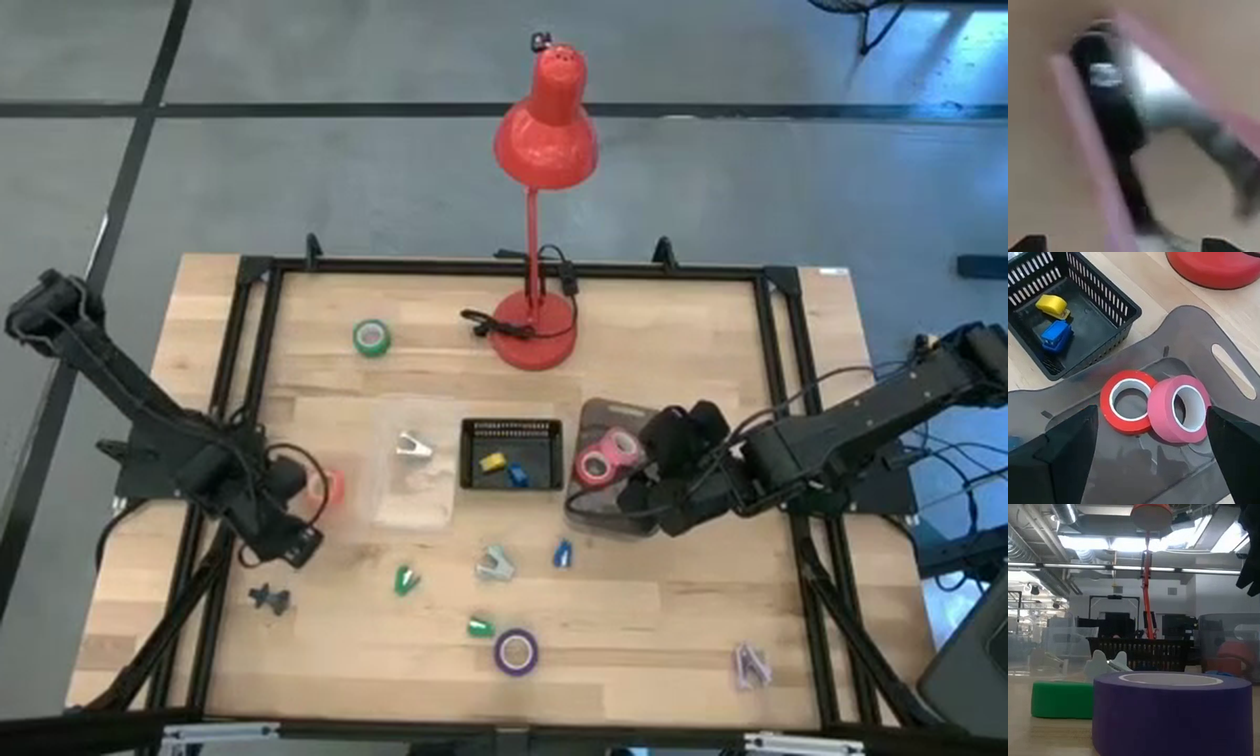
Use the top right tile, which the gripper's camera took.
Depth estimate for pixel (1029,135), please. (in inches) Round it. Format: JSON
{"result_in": 5}

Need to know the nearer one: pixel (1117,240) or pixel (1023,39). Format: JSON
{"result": "pixel (1023,39)"}

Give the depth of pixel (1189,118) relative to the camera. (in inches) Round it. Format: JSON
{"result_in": 6}

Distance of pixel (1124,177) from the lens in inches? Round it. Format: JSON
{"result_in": 6}

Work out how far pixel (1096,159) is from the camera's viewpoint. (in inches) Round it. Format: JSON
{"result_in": 6}

